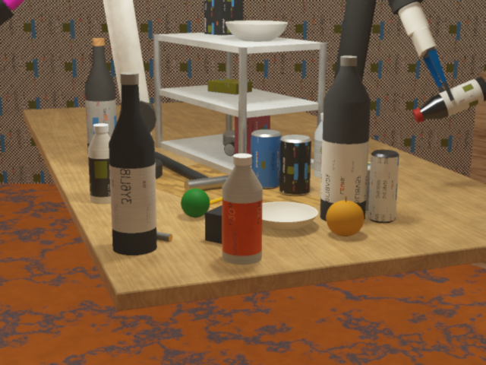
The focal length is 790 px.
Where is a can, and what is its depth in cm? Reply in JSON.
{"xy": [266, 157], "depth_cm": 171.2}
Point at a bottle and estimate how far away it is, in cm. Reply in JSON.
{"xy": [132, 176], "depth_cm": 129.0}
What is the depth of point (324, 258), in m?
1.32
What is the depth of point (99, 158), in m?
1.59
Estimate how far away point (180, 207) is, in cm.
160.0
